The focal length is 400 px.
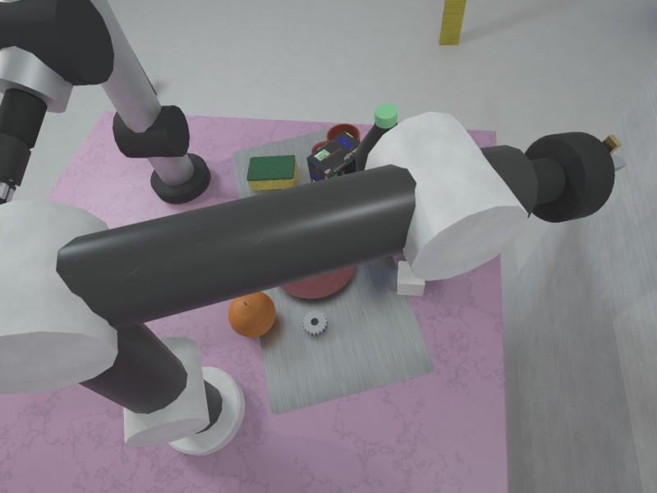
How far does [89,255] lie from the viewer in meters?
0.27

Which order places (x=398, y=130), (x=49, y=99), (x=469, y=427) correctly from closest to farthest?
(x=398, y=130) → (x=49, y=99) → (x=469, y=427)

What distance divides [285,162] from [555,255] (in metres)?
0.78

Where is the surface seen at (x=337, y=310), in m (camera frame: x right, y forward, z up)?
(0.017, 0.721, -0.114)

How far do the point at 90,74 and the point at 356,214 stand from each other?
393 mm

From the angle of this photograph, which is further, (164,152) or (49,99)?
(164,152)

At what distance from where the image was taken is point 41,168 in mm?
2057

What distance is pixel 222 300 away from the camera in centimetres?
30.7

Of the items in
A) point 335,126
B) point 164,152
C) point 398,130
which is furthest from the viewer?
point 335,126

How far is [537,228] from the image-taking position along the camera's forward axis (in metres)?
1.59

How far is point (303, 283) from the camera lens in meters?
0.75

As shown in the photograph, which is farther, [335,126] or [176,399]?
[335,126]

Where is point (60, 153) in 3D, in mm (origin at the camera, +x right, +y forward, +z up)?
(-1402, 2103, 487)

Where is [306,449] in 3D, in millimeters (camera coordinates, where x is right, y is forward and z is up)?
(-33, 609, -308)

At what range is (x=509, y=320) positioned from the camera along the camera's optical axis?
1405 millimetres

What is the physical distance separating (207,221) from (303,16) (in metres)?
2.70

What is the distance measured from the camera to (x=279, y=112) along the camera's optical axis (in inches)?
82.59

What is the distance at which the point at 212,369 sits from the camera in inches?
25.68

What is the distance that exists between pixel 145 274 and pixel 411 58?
229.6 cm

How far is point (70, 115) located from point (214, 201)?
6.357 feet

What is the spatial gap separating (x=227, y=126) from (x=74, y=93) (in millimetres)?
1939

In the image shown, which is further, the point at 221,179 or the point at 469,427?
the point at 221,179

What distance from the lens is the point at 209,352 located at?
0.70 meters
